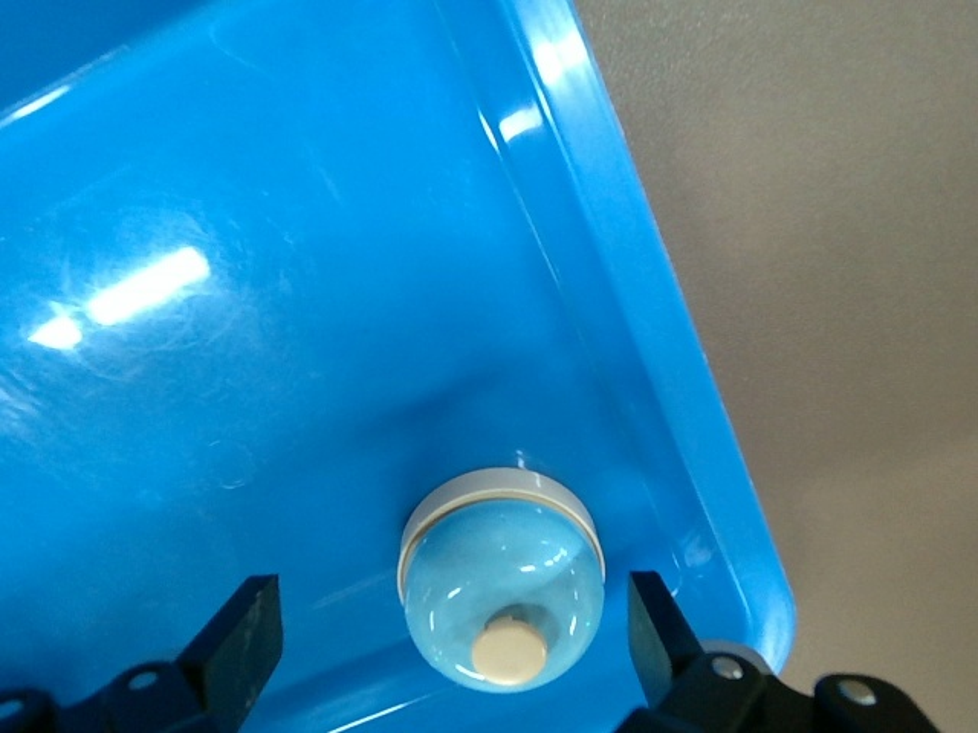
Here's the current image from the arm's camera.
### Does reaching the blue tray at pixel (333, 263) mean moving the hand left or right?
That's left.

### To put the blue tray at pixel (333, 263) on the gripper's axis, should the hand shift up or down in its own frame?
Shift up.

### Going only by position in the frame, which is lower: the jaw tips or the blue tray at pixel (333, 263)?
The jaw tips are lower in the frame.

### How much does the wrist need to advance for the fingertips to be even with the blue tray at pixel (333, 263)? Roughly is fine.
Roughly 1 centimetre.

